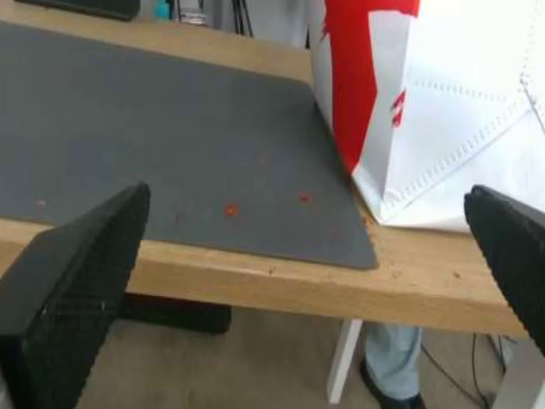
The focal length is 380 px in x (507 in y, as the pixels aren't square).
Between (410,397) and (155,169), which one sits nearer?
(155,169)

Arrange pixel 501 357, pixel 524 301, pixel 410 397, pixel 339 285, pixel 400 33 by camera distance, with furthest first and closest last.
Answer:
pixel 501 357 > pixel 410 397 > pixel 400 33 > pixel 339 285 > pixel 524 301

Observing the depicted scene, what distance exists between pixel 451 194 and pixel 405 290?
91mm

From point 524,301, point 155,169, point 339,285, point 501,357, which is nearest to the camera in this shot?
point 524,301

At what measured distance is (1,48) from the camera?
470 millimetres

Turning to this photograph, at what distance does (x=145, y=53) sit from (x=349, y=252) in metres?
0.443

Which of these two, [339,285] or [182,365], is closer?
[339,285]

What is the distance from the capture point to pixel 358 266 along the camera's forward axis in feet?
0.868

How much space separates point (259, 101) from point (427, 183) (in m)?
0.261

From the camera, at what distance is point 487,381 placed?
4.626ft

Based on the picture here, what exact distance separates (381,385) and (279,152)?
3.331 feet

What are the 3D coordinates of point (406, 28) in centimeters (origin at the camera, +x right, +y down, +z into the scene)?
(10.0, -9.8, 27.9)

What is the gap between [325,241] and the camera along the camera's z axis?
28.1 cm

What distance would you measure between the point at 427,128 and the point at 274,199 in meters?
0.128

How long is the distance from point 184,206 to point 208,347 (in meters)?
1.094

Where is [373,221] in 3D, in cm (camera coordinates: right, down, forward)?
(8.5, 1.1, 31.9)

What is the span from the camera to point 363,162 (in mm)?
328

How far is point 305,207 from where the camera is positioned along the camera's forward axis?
0.314 meters

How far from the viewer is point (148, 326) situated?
4.282 feet

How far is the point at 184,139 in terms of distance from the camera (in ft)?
1.218

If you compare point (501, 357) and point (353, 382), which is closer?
point (353, 382)

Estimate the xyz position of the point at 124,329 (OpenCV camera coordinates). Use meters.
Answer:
(-0.496, 0.315, 1.276)

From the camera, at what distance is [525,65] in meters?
0.280
